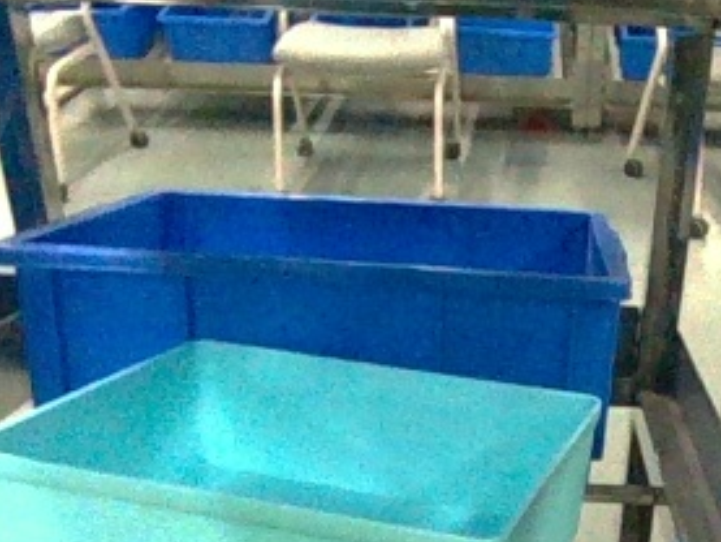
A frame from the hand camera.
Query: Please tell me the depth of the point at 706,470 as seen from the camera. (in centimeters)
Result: 76.6 centimeters
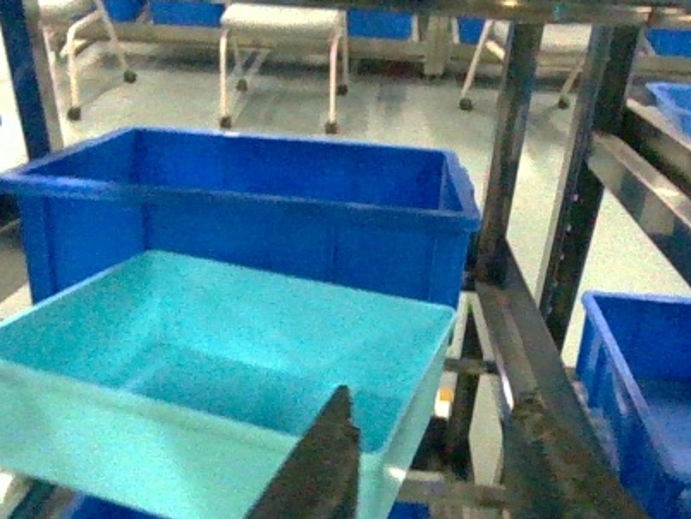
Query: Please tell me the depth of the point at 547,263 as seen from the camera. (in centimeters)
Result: 99.2 centimeters
